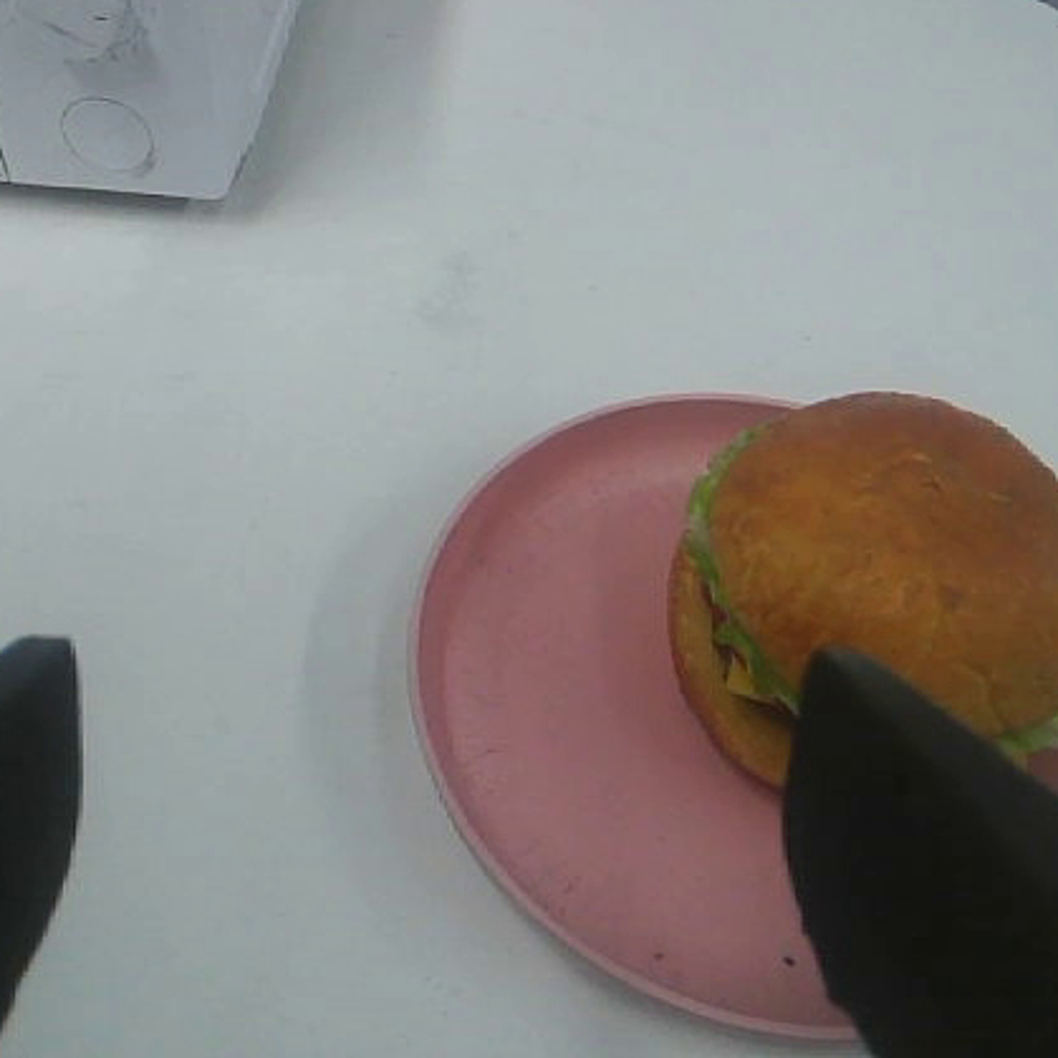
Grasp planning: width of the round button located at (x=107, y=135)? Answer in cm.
3.5 cm
